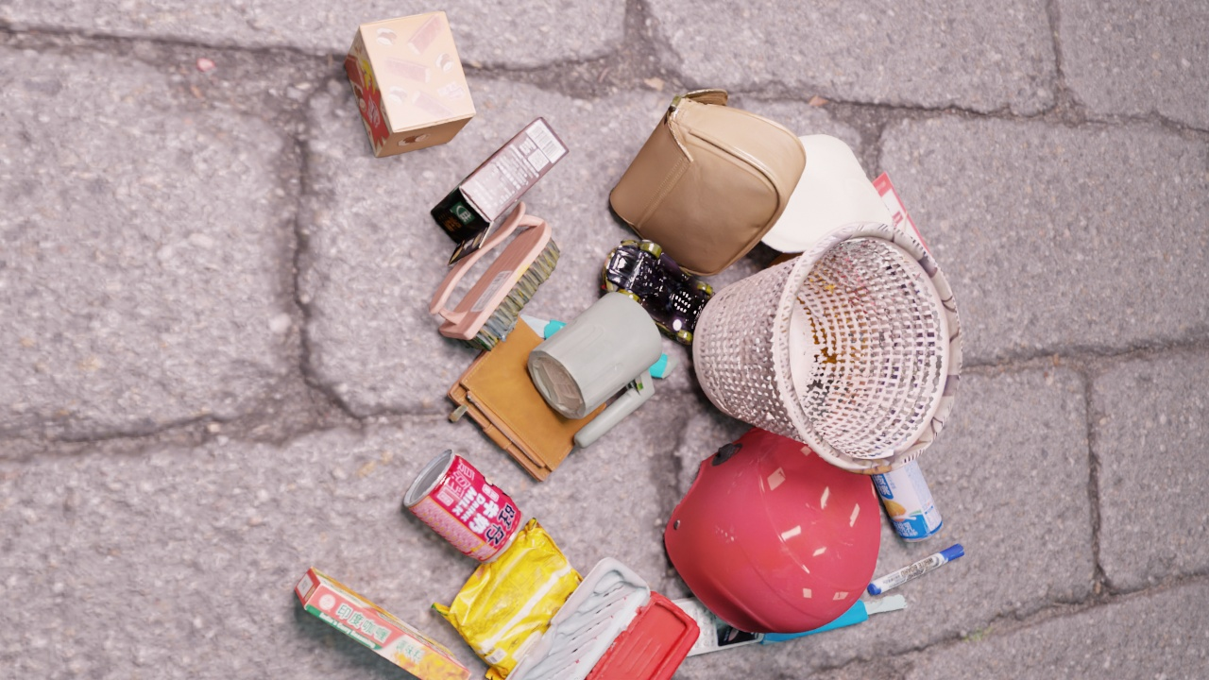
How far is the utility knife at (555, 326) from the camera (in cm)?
88.6
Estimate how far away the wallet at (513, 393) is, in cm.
83.8
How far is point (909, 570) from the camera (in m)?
1.034
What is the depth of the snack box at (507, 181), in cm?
79.3
